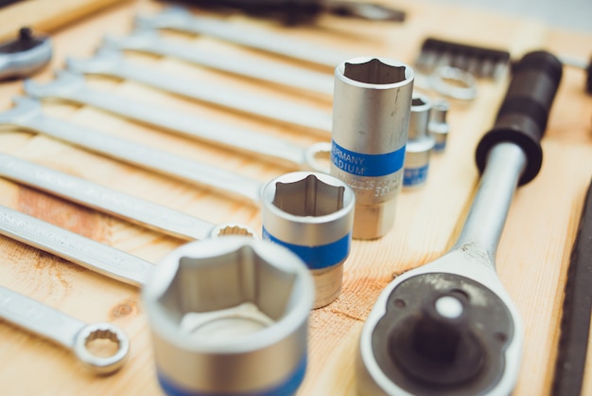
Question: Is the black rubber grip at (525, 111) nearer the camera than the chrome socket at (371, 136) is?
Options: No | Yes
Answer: No

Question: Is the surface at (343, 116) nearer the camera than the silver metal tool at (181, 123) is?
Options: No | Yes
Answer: Yes

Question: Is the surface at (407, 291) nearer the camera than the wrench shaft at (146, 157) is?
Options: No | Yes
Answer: Yes

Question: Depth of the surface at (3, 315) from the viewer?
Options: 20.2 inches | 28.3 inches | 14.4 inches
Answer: 14.4 inches

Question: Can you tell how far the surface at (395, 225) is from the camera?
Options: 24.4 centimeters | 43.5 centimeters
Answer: 43.5 centimeters

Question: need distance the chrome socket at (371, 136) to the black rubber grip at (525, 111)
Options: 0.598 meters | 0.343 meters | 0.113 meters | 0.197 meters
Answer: 0.113 meters

